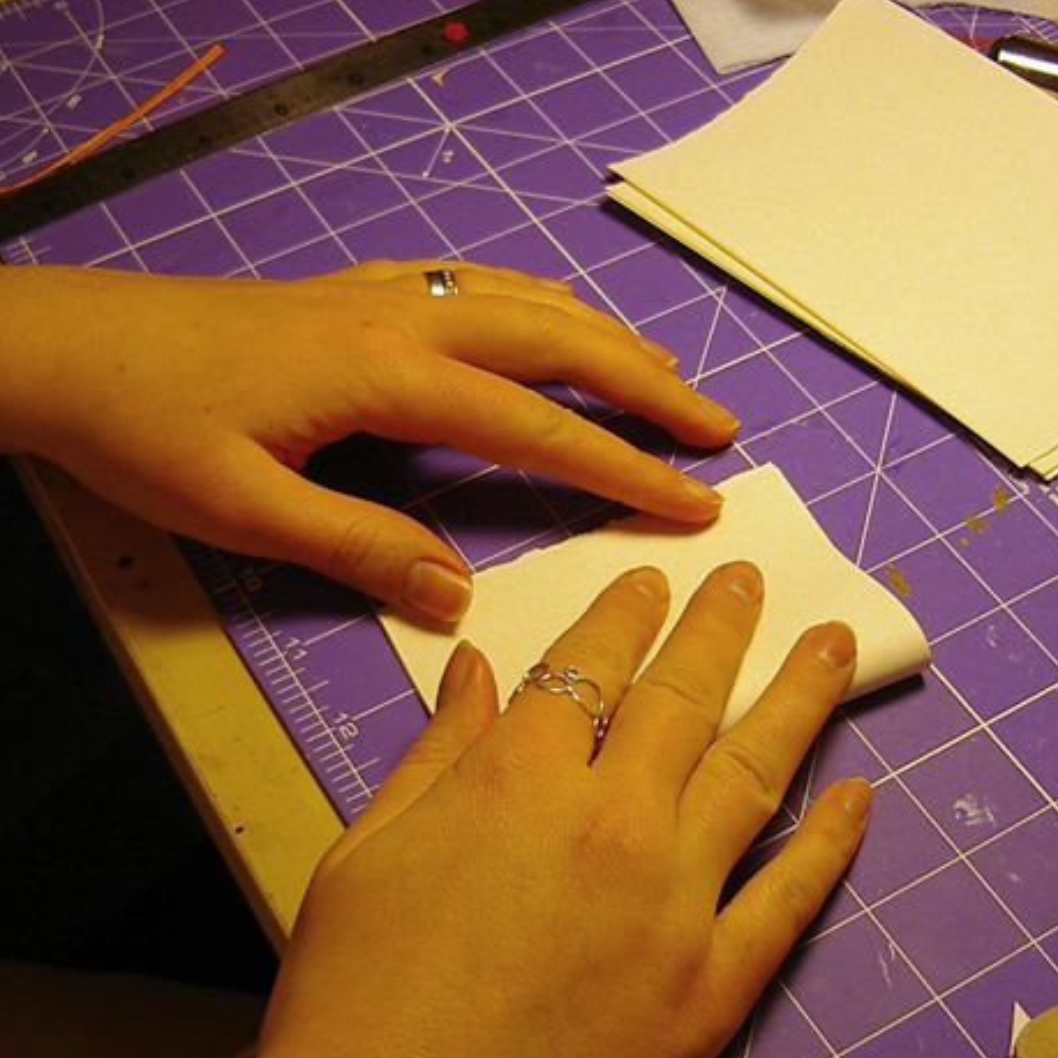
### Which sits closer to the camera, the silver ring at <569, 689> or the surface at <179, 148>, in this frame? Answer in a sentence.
The silver ring at <569, 689> is closer.

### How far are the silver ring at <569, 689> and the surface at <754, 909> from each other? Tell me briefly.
About 5.2 cm, straight-line.

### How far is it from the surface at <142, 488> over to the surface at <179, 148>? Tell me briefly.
roughly 12.6 cm

